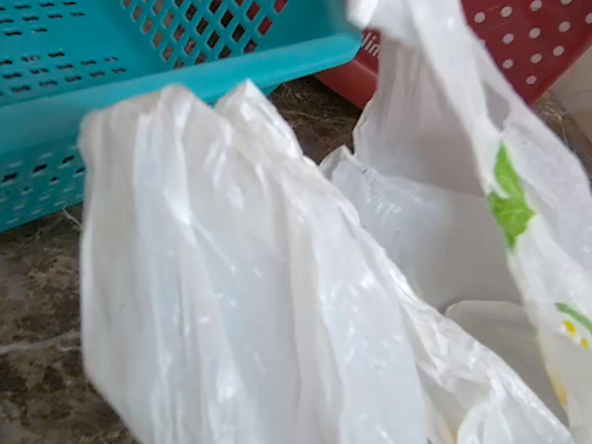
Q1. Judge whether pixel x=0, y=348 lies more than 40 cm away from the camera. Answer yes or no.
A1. No

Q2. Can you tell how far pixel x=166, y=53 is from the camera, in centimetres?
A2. Approx. 30.1 cm

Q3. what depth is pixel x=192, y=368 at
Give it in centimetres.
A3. Approx. 7.9 cm

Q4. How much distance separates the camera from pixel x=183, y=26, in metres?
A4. Approx. 0.287 m

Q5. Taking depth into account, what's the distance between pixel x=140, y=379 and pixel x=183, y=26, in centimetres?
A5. Approx. 24.7 cm

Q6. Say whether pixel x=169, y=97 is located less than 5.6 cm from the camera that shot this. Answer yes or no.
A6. No

